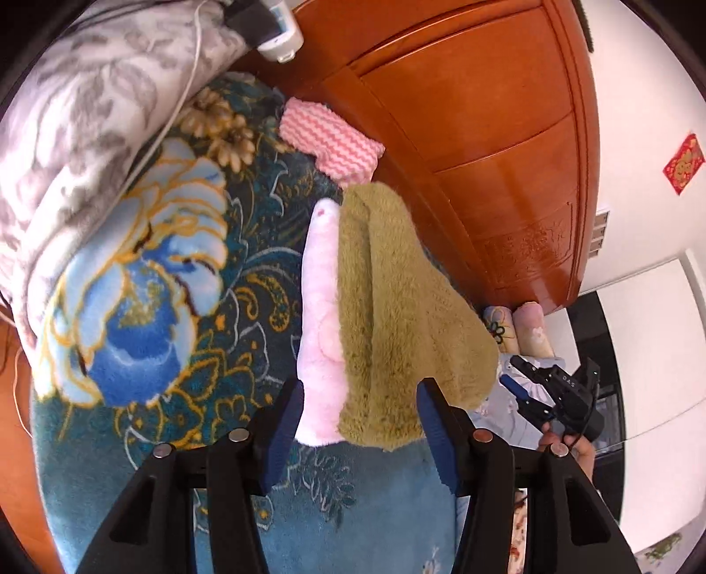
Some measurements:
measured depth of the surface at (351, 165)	0.39m
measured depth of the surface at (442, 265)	0.83m
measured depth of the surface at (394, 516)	0.29m
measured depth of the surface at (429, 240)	0.71m
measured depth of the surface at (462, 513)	0.45m
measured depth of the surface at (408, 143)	0.44m
